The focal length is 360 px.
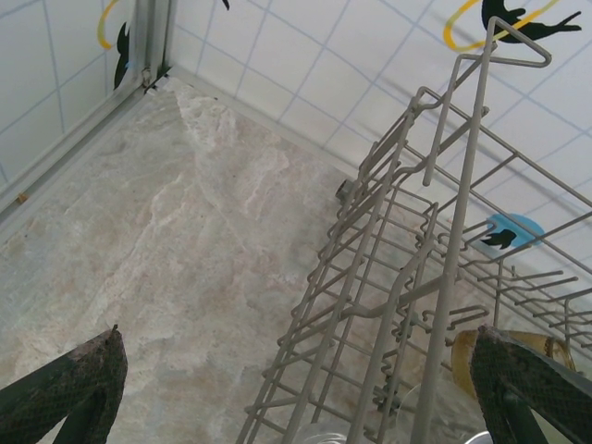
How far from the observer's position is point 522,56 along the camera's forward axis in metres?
0.365

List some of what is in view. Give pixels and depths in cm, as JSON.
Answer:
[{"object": "amber cup", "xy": [463, 355], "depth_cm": 33.2}]

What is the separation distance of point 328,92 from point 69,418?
0.447m

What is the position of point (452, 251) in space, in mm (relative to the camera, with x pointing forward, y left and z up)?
(147, -64, -11)

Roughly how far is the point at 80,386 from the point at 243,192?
0.349 meters

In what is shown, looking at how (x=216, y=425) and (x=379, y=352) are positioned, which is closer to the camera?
(x=379, y=352)

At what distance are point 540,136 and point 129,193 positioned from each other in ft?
1.519

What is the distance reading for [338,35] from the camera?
0.405 m

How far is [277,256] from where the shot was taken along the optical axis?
1.293 feet

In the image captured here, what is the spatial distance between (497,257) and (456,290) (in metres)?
0.146

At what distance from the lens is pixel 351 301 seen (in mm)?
394

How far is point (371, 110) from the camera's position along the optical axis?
0.463 metres

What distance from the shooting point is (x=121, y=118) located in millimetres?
417

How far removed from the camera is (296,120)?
512mm

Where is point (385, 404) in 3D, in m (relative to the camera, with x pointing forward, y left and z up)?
(0.348, -0.087, -0.175)

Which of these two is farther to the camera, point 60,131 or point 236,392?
point 60,131

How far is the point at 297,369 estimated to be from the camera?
0.342 meters

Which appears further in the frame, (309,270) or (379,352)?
(309,270)
